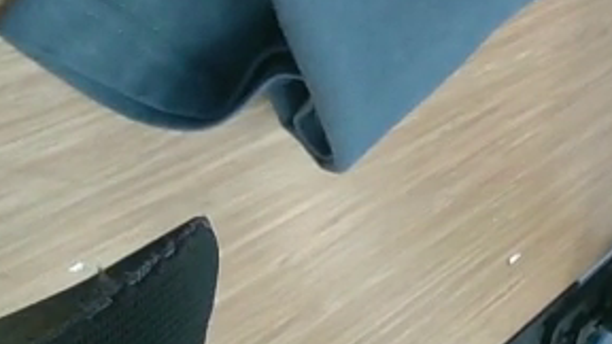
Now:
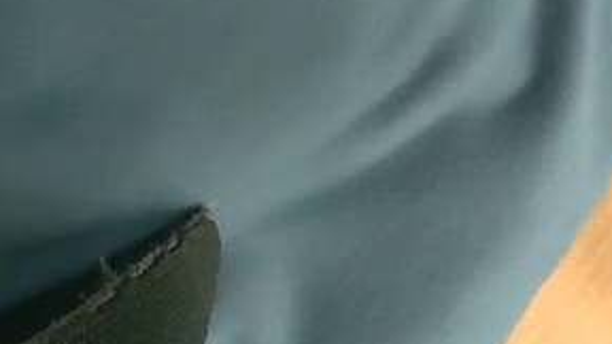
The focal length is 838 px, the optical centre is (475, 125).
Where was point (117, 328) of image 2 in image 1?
on the gripper
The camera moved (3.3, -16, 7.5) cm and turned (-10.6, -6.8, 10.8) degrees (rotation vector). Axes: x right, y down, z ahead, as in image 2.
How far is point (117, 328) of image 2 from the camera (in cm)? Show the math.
Same point in image 1: it moves with the camera, so can't triangulate
Estimated depth ≈ 10.3 cm
